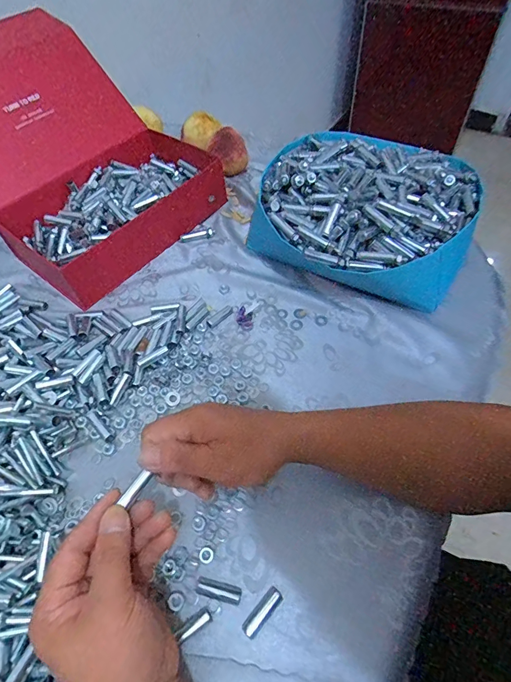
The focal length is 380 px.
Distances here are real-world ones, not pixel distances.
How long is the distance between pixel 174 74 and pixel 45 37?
0.567 m

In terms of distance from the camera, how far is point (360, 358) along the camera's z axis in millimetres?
462

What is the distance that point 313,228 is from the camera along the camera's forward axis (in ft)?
1.505

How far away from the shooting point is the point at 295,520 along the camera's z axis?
1.180 feet

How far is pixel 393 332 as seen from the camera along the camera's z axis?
0.473 m

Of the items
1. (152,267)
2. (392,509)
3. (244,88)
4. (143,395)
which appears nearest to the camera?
(392,509)

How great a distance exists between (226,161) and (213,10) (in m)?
0.493

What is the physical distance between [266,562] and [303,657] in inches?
2.80

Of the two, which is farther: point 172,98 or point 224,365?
point 172,98

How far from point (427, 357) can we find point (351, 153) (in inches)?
11.84

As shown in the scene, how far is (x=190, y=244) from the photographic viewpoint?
23.20 inches

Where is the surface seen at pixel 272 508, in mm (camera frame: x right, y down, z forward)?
(16, 160, 366)

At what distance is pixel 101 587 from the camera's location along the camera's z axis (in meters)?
0.241

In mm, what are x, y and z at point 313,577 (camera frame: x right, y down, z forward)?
(51, 208, 334)

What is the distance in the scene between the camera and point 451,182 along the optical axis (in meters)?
0.501

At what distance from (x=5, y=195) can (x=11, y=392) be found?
30.1 centimetres

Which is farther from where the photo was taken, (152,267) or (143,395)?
(152,267)

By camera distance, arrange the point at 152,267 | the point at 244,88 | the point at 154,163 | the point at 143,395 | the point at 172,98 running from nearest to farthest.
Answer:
1. the point at 143,395
2. the point at 152,267
3. the point at 154,163
4. the point at 244,88
5. the point at 172,98

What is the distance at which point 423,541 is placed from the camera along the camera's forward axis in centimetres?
34.5

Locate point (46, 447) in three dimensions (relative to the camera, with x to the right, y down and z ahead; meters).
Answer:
(-0.217, 0.110, 0.396)

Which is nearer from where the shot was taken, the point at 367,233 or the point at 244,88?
the point at 367,233

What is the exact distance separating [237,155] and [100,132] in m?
0.221

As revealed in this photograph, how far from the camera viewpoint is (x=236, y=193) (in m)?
0.651
